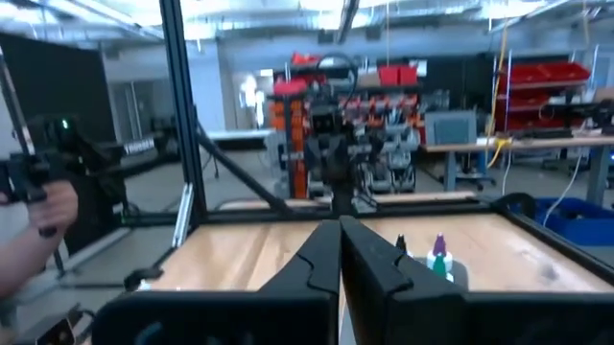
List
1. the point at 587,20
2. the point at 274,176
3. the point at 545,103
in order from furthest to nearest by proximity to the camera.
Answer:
the point at 587,20
the point at 545,103
the point at 274,176

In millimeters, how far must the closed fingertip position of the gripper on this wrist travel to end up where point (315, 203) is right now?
736

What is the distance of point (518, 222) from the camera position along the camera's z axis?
66.1 cm

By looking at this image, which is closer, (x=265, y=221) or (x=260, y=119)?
(x=265, y=221)

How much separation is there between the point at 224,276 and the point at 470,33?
17.534 feet

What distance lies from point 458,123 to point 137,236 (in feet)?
9.52

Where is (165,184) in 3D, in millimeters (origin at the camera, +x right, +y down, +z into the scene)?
(-1720, 127, 3720)

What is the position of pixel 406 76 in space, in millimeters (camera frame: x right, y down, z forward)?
(687, -690, 2190)

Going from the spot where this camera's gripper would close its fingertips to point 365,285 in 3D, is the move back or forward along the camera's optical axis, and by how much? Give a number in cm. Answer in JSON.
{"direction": "back", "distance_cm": 3.5}

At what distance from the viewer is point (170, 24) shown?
66.9 cm

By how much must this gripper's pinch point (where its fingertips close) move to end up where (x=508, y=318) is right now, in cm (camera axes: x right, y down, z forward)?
(1.3, -0.2, -7.3)

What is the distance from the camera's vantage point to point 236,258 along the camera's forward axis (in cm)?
59.4

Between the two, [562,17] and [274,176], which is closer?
[274,176]

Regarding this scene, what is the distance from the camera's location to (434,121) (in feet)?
7.24

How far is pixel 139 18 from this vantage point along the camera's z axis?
14.123ft

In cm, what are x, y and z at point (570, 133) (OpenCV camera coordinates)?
(197.2, -30.4, 232.6)

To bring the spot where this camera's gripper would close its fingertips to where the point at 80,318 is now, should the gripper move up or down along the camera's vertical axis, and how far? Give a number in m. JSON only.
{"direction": "down", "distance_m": 0.176}

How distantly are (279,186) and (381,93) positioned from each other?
1.27 meters

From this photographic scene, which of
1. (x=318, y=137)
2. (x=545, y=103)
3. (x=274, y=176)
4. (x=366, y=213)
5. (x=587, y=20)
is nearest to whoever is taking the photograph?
(x=318, y=137)

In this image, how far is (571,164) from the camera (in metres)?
3.73

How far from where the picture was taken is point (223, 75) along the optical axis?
4.79m

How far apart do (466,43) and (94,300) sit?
5.33 m

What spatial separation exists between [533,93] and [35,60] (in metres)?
4.72

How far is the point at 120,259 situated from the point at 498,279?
270.9cm

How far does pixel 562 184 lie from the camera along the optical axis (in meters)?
3.26

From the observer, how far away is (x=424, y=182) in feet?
11.21

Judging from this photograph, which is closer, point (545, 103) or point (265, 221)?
point (265, 221)
